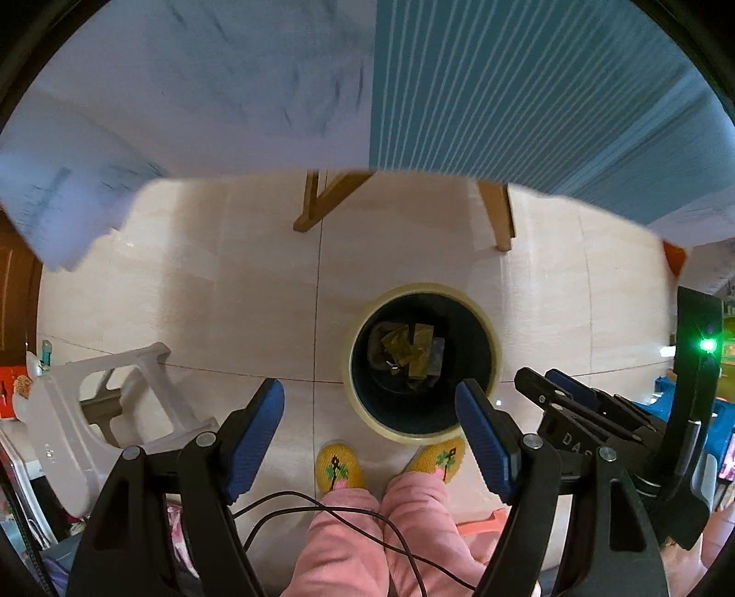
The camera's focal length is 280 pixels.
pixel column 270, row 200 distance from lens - 670 millimeters
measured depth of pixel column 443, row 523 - 391 millimeters
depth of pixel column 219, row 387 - 629 millimeters
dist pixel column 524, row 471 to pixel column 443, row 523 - 475 millimeters
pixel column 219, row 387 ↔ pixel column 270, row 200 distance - 499 millimeters
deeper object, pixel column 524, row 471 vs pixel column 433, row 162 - pixel column 433, row 162
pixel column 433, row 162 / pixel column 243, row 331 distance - 624 millimeters
